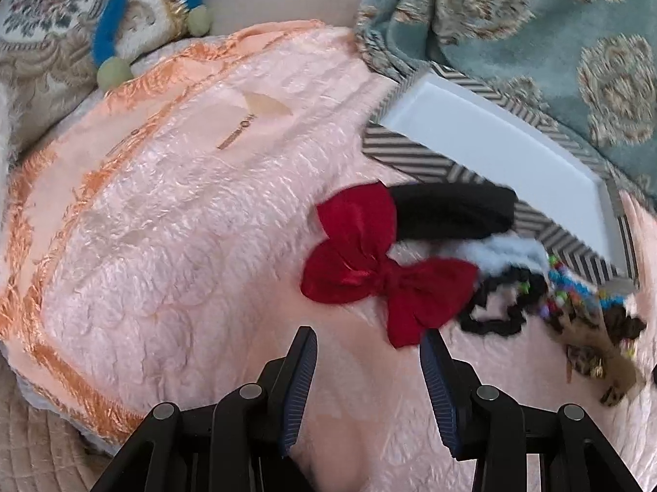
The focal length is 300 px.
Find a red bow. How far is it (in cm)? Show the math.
Location: (350, 266)
Edges: (319, 218), (441, 325)
Size in the image = sqrt((441 - 319)^2 + (325 - 218)^2) = 162 px
Actual size: about 9.9 cm
Depth = focal length * actual size / size in the image = 300 * 9.9 / 162 = 18.3 cm
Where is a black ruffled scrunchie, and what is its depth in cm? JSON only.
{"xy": [509, 326], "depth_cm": 19.5}
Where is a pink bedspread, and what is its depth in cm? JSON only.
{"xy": [150, 262], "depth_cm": 14.4}
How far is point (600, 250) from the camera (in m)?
0.284
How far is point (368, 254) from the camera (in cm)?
17.9
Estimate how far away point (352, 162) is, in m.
0.250
